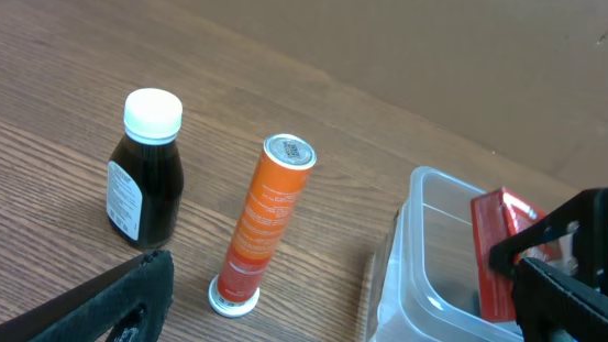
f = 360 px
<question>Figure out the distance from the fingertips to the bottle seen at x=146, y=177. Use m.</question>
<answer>0.168 meters</answer>
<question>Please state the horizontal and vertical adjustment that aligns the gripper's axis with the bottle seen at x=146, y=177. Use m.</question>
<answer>0.118 meters left, then 0.040 meters down</answer>
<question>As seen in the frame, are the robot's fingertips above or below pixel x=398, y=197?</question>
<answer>below</answer>
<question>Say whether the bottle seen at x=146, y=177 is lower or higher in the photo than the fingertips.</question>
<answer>higher</answer>
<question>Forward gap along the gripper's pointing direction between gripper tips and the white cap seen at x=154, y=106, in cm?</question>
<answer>12.3 centimeters</answer>
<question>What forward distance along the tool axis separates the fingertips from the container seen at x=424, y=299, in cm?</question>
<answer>7.0 centimeters</answer>
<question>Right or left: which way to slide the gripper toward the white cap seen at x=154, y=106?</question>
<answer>left</answer>
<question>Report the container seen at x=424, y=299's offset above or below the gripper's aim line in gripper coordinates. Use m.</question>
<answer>0.093 meters down</answer>
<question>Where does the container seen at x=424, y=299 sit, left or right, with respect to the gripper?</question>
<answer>right</answer>
